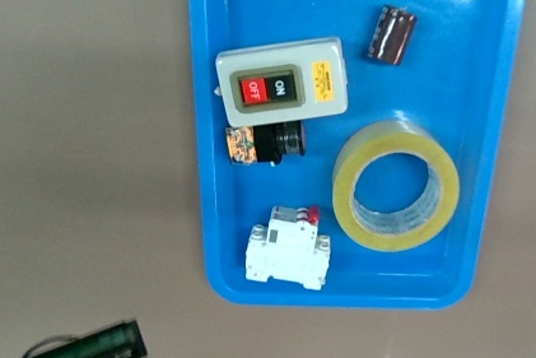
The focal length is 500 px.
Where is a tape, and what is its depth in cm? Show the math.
Location: (401, 229)
Edges: (346, 233), (436, 143)
Apparent size = sqrt((436 - 346)^2 + (233 - 143)^2) = 127 px
Real size: about 11.2 cm
Depth = focal length * real size / apparent size = 500 * 11.2 / 127 = 44.1 cm
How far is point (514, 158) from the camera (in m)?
0.47
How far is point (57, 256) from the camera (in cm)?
50.2
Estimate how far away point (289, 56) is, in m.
0.38
